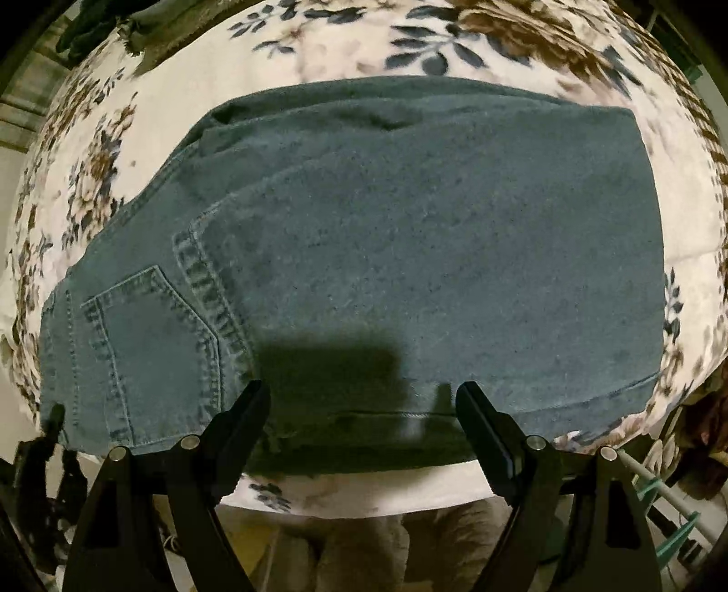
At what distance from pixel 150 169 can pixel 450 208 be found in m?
0.170

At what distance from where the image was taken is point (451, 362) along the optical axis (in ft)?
0.357

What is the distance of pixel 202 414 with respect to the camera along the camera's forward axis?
0.116 metres

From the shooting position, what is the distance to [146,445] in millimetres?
121

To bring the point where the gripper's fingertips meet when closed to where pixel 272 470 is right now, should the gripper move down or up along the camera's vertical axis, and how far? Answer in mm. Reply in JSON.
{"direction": "down", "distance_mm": 44}

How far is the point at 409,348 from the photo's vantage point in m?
0.109

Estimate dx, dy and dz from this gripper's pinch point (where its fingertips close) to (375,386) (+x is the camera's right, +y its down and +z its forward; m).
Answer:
(0.004, -0.005, -0.019)

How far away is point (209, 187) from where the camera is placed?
0.108m

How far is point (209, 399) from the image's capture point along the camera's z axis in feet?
0.378

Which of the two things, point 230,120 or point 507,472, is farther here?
point 230,120

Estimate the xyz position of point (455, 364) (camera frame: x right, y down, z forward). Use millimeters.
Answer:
(38, 23, 109)

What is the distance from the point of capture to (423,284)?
108 mm

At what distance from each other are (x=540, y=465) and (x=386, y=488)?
0.080 meters

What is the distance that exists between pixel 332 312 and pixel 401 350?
0.031 m

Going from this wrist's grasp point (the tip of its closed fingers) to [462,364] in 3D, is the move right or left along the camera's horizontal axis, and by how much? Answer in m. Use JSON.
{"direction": "right", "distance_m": 0.040}

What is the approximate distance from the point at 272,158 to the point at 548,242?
12.9cm

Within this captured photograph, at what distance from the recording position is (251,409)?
88mm

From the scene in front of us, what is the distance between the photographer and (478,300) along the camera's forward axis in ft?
0.353

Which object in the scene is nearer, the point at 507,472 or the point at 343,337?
the point at 507,472

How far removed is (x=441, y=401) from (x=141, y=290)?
0.528ft

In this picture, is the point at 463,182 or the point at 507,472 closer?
the point at 507,472

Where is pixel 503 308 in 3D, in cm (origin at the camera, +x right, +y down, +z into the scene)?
(5.9, 0.0, 10.7)

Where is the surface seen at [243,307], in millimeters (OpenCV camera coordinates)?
(-51, 0, 111)

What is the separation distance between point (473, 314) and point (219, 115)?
155 millimetres

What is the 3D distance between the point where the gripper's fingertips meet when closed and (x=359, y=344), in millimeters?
30
